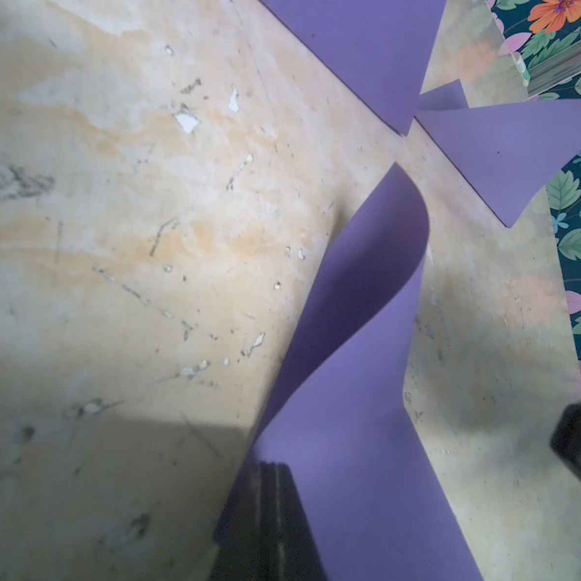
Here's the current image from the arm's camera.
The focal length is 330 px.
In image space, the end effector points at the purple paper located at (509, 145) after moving up.
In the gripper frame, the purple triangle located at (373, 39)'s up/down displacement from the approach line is 120 millimetres up.
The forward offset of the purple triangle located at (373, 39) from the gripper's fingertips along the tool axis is 133 millimetres.
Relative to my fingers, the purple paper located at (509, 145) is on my right.
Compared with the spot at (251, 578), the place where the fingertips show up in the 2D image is higher.
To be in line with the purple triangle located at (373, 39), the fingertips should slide 49 millimetres to the right.
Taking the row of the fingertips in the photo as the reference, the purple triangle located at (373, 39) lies above it.
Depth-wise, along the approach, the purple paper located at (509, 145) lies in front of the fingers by 223 millimetres.
